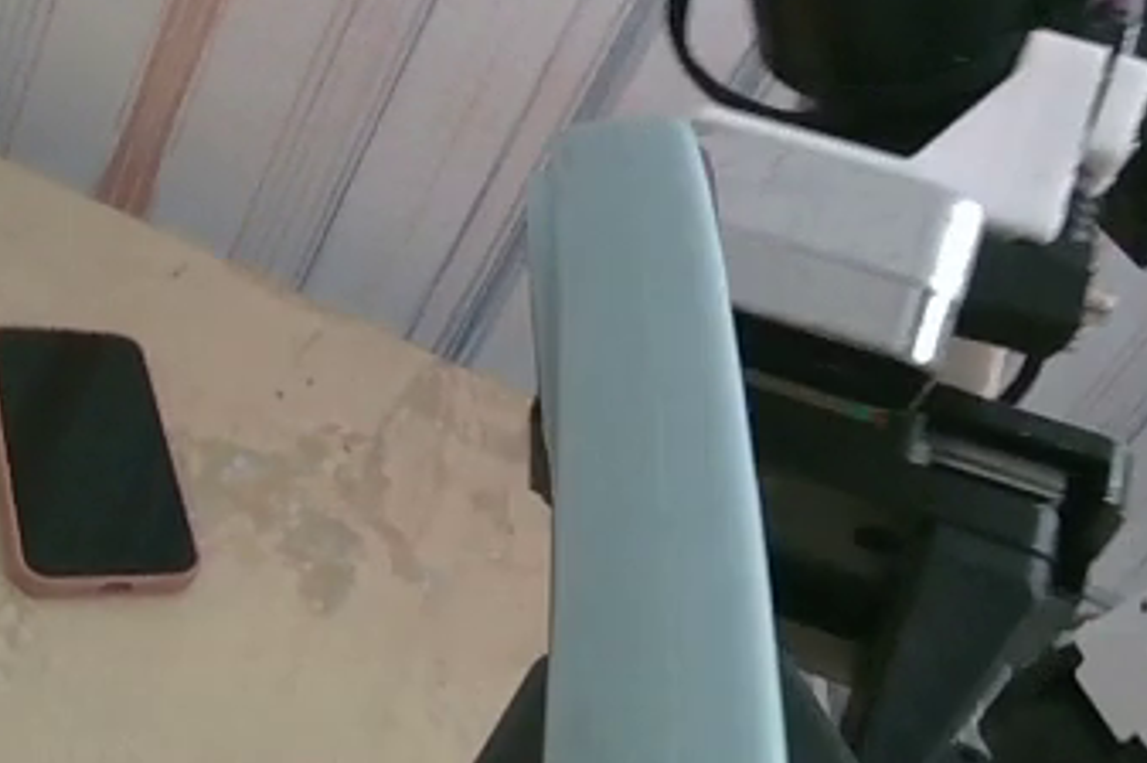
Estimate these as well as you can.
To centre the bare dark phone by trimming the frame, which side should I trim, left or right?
Right.
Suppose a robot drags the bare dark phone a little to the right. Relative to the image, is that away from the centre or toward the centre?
Toward the centre.
